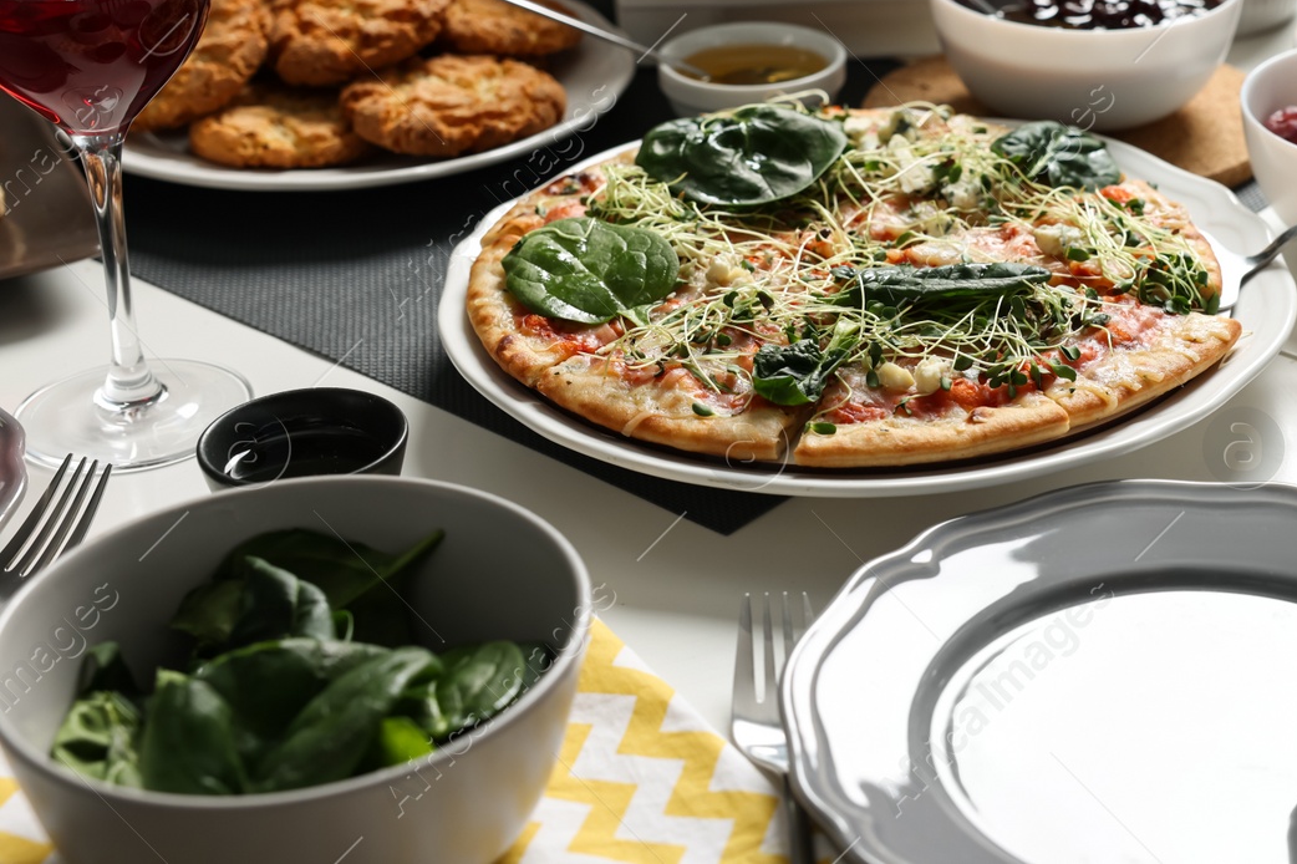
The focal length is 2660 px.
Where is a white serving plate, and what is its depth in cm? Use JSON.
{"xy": [926, 481], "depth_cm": 90.2}
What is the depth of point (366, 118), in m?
1.13
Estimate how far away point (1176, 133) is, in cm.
121.2
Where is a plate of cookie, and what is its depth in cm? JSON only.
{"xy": [369, 77], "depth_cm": 117.0}
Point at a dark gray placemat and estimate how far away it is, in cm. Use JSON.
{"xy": [388, 267], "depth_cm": 109.7}
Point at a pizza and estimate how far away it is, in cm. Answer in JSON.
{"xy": [849, 289], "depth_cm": 98.2}
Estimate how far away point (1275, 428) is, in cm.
99.9
